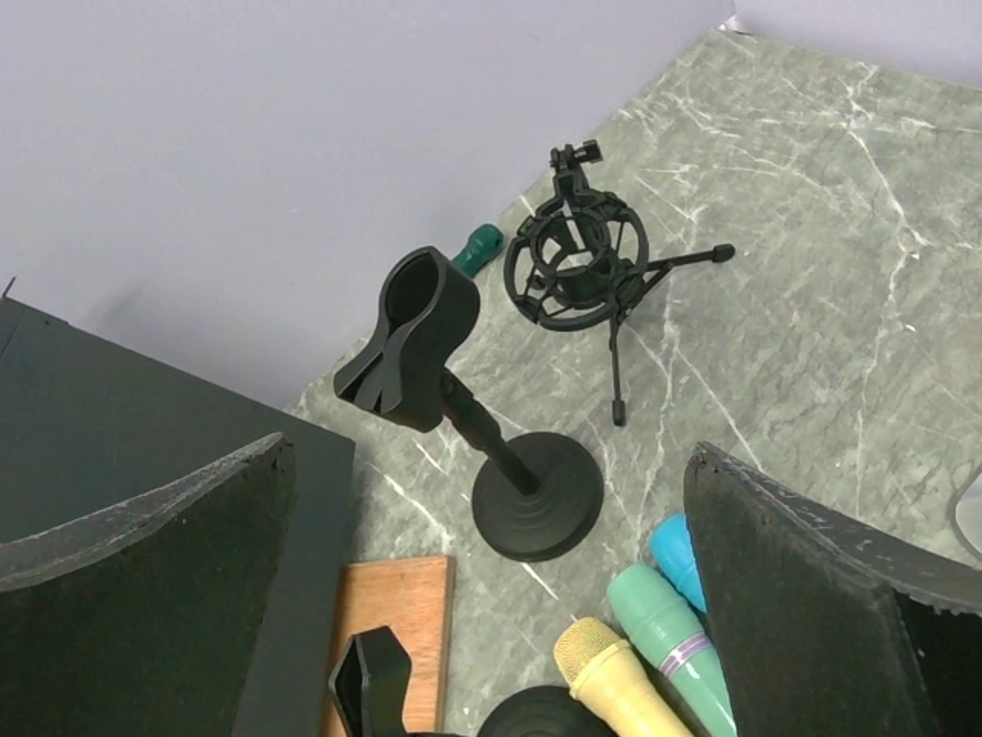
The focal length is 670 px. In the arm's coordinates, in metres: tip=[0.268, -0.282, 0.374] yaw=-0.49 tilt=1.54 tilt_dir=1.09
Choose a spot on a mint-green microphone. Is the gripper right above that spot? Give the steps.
Mint-green microphone: pixel (651, 610)
Going straight down, the gripper lands at: (696, 726)
Offset right in the image ≈ -0.014 m
Offset up in the image ≈ 0.062 m
Image right, in the arm's axes = (cos(yaw), sin(yaw)) = (cos(-0.49), sin(-0.49)) = (0.882, -0.471)
Image up, in the arm's axes = (-sin(yaw), cos(yaw)) = (0.471, 0.882)
Move = offset right × image right + offset up × image up = -0.014 × (0.882, -0.471) + 0.062 × (0.471, 0.882) = (0.017, 0.061) m
Goal = tip + move = (0.268, -0.282) + (0.017, 0.061) = (0.285, -0.221) m
Distance to move = √(0.017² + 0.061²) = 0.063 m
Lined up (within 0.02 m)? 0.063 ≥ 0.02, so no
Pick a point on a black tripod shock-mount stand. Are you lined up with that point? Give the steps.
Black tripod shock-mount stand: pixel (583, 275)
Going straight down, the gripper lands at: (696, 726)
Offset right in the image ≈ -0.010 m
Offset up in the image ≈ 0.219 m
Image right, in the arm's axes = (cos(yaw), sin(yaw)) = (cos(-0.49), sin(-0.49)) = (0.882, -0.471)
Image up, in the arm's axes = (-sin(yaw), cos(yaw)) = (0.471, 0.882)
Move = offset right × image right + offset up × image up = -0.010 × (0.882, -0.471) + 0.219 × (0.471, 0.882) = (0.094, 0.198) m
Goal = tip + move = (0.268, -0.282) + (0.094, 0.198) = (0.362, -0.084) m
Distance to move = √(0.094² + 0.198²) = 0.219 m
Lined up (within 0.02 m)? 0.219 ≥ 0.02, so no
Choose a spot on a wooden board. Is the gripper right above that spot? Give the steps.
Wooden board: pixel (395, 594)
Going straight down, the gripper lands at: (696, 726)
Offset right in the image ≈ -0.219 m
Offset up in the image ≈ 0.103 m
Image right, in the arm's axes = (cos(yaw), sin(yaw)) = (cos(-0.49), sin(-0.49)) = (0.882, -0.471)
Image up, in the arm's axes = (-sin(yaw), cos(yaw)) = (0.471, 0.882)
Move = offset right × image right + offset up × image up = -0.219 × (0.882, -0.471) + 0.103 × (0.471, 0.882) = (-0.145, 0.194) m
Goal = tip + move = (0.268, -0.282) + (-0.145, 0.194) = (0.123, -0.088) m
Distance to move = √((-0.145)² + 0.194²) = 0.242 m
Lined up (within 0.02 m)? 0.242 ≥ 0.02, so no
